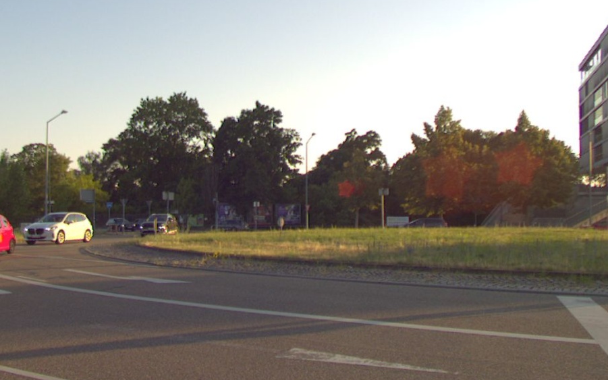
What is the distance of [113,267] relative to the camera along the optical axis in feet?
57.5

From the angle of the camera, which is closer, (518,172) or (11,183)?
(11,183)

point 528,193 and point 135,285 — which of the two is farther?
point 528,193

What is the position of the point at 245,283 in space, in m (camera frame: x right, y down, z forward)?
(-1.16, 1.79, 13.15)

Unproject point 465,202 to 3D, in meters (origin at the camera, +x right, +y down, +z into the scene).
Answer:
(16.35, 1.23, 71.32)

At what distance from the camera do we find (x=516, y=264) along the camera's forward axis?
14604 millimetres

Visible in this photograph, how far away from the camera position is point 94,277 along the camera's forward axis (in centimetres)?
1476

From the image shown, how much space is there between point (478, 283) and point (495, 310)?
284 cm

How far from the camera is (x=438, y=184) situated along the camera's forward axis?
71548 millimetres

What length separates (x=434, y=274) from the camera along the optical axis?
556 inches

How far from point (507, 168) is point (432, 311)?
66324 millimetres

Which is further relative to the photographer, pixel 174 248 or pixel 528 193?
pixel 528 193

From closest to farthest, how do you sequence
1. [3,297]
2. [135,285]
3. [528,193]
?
[3,297] < [135,285] < [528,193]

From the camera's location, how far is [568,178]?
71712 mm

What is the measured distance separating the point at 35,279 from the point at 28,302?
3.99 m

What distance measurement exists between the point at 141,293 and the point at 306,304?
321cm

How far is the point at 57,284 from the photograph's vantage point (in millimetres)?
13286

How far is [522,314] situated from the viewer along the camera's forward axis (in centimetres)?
950

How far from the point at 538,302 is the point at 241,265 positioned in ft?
25.7

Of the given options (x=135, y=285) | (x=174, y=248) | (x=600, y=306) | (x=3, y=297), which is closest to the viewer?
(x=600, y=306)

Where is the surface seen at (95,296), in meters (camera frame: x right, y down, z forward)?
(-3.54, 1.76, 11.09)

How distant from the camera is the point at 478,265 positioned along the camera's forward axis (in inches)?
581

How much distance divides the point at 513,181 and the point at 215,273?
6165cm
